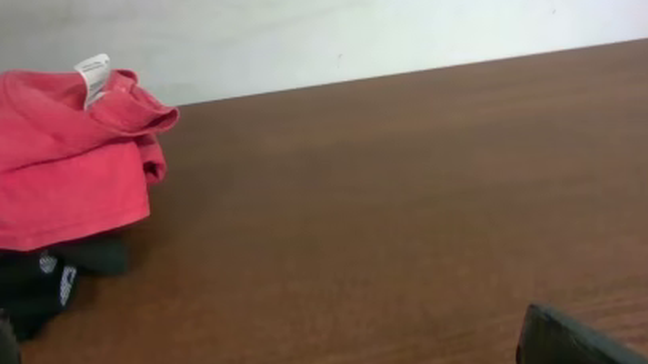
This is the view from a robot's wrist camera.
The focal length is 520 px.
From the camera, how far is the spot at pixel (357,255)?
374 millimeters

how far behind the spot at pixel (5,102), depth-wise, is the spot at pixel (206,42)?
240 millimeters

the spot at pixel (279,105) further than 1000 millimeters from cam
No

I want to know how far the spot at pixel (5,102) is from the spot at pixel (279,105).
306 millimeters

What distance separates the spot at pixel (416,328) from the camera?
316 millimeters

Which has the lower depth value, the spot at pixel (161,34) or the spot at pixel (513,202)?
The spot at pixel (513,202)

